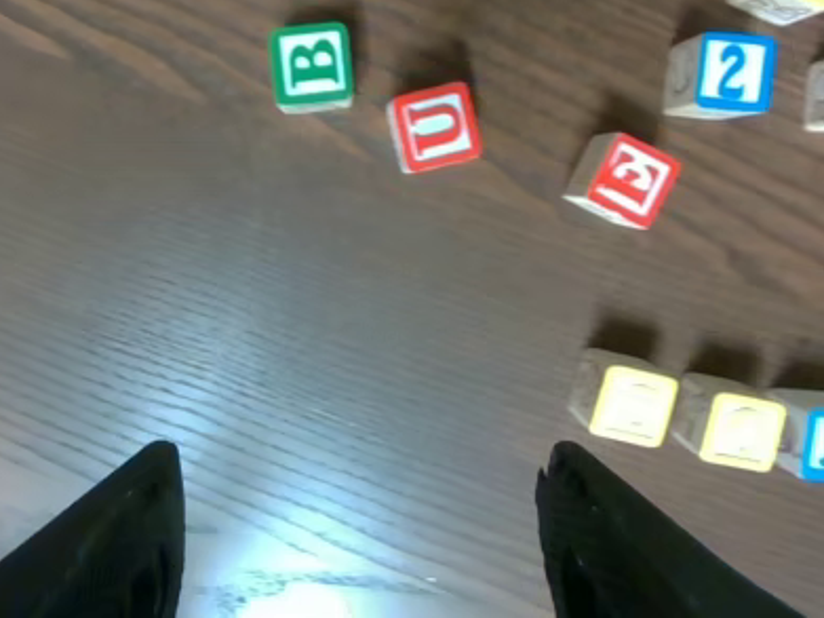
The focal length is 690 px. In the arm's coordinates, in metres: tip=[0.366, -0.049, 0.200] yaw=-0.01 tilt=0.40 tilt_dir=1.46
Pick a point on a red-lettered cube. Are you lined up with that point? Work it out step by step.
Red-lettered cube: at (626, 176)
Going straight down, the gripper lands at: (334, 287)
Offset right in the picture ~ 0.115 m
Offset up in the picture ~ 0.050 m
Picture right, in the arm's axes = (cos(yaw), sin(yaw)) = (cos(-0.01), sin(-0.01)) = (1.000, -0.010)
Picture up, in the arm's axes = (-sin(yaw), cos(yaw)) = (0.010, 1.000)
Move = offset right * picture right + offset up * picture up = 0.115 * (1.000, -0.010) + 0.050 * (0.010, 1.000) = (0.116, 0.049) m
Target = tip + move = (0.366, -0.049) + (0.116, 0.049) = (0.482, 0.000) m
Length of the move = sqrt(0.116**2 + 0.049**2) = 0.126 m
Lined up (within 0.02 m)? 0.126 >= 0.02, so no
